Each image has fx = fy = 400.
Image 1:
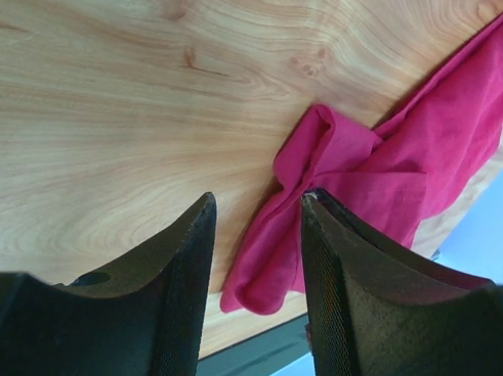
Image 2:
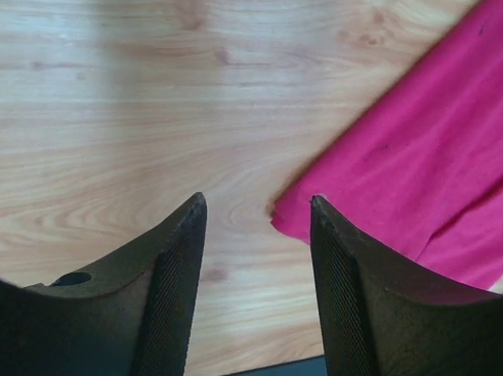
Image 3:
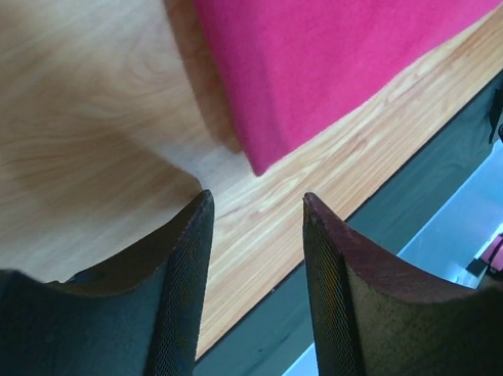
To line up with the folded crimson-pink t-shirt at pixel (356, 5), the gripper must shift right.
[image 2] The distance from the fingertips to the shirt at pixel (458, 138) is sixteen centimetres.
